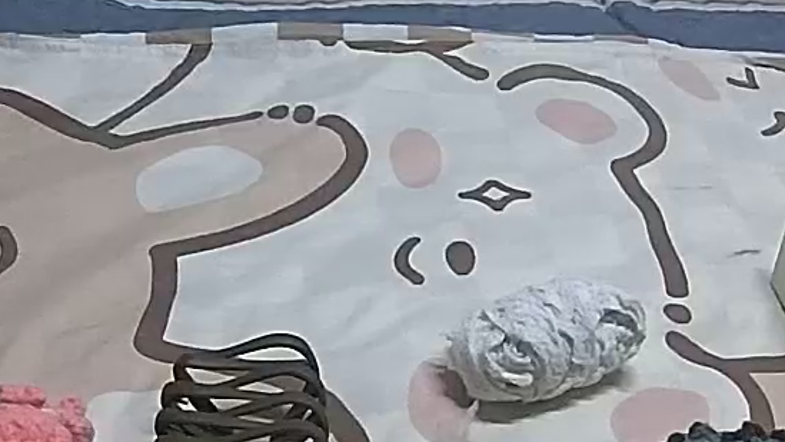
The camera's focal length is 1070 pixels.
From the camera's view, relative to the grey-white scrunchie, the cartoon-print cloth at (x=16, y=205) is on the left.
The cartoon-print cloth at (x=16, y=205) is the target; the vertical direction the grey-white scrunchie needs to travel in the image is up.
